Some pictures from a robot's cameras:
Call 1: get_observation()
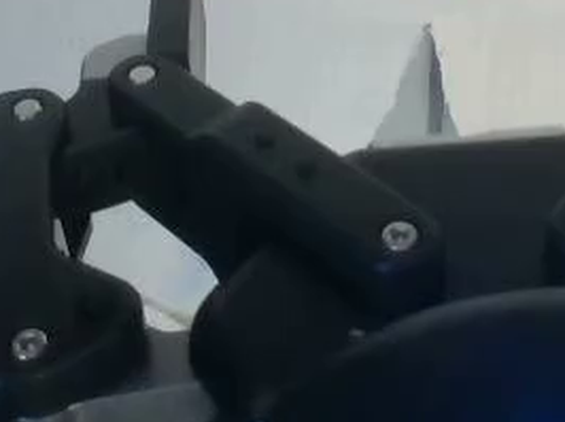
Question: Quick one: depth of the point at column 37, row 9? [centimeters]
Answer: 68.3

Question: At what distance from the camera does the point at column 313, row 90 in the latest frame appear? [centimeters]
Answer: 73.1

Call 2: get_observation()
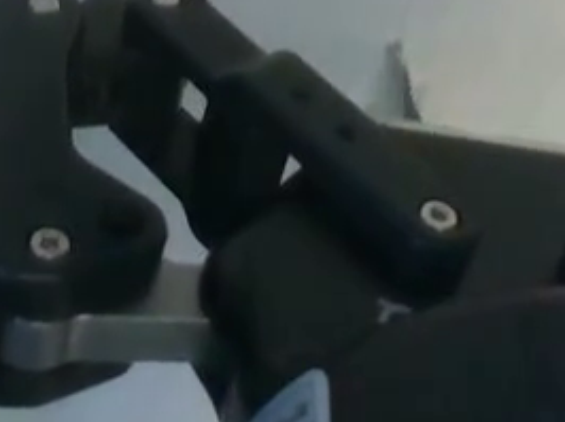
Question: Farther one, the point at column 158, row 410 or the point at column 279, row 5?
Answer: point at column 158, row 410

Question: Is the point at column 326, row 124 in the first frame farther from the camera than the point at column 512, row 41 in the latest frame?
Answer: yes

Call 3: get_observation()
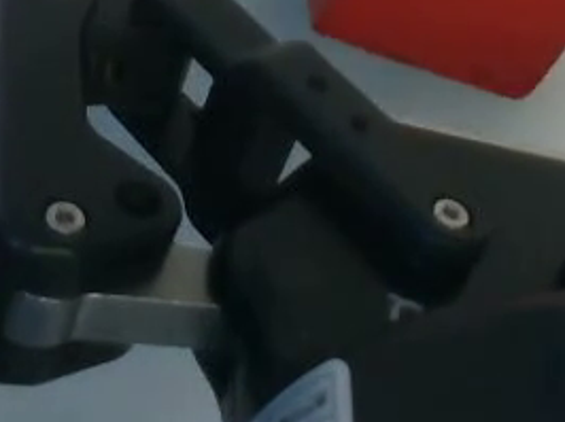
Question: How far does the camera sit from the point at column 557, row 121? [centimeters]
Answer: 32.7

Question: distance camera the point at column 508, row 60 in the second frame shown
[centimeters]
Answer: 39.3

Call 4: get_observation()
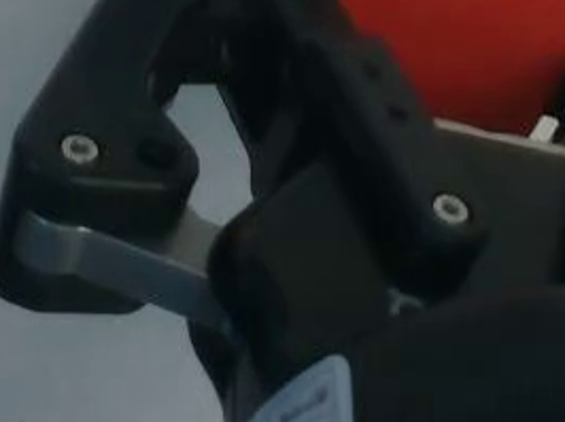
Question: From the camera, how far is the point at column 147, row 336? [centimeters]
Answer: 47.2

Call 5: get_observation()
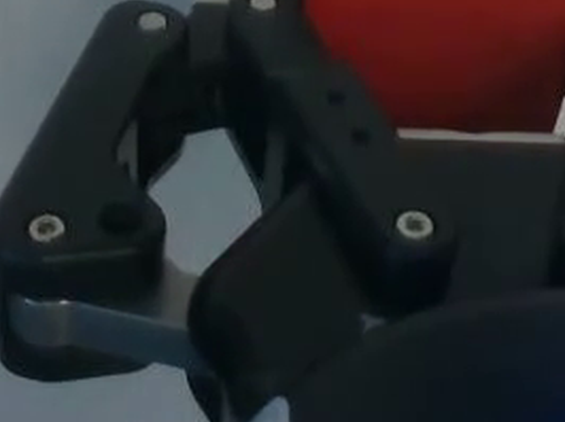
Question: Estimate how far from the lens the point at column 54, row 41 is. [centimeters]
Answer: 34.3

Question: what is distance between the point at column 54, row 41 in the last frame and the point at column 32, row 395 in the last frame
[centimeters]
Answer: 13.8

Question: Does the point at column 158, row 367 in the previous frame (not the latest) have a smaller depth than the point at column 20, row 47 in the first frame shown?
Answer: yes

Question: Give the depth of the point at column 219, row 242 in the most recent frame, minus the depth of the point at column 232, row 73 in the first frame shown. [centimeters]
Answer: -33.1

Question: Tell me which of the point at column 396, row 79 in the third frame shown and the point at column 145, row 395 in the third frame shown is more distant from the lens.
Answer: point at column 145, row 395 in the third frame shown

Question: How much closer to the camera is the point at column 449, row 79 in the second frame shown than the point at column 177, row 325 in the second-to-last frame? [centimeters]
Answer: 7.1

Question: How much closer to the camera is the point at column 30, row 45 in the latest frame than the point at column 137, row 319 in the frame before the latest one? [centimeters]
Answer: 12.2

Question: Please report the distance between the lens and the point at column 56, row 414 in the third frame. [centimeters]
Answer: 39.9

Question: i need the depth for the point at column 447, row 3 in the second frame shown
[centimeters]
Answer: 37.7

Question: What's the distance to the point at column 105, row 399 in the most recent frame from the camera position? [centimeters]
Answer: 43.2

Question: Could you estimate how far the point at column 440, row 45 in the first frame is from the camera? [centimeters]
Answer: 70.4

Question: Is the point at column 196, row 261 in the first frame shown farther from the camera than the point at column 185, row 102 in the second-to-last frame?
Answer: yes

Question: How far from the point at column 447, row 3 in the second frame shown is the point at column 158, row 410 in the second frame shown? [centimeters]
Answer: 21.8

